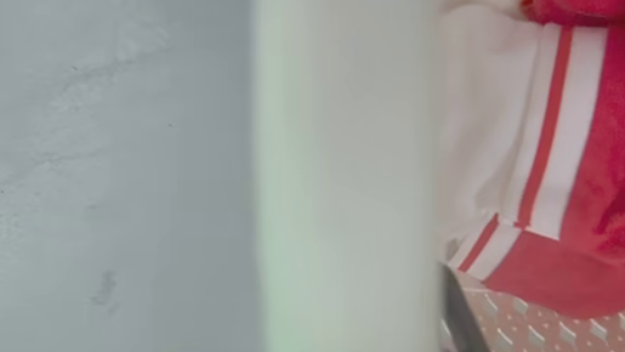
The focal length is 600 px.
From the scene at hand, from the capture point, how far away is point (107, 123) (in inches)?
10.28

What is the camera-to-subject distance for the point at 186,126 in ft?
0.858

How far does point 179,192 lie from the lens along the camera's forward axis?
24.5 cm

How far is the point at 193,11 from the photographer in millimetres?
258
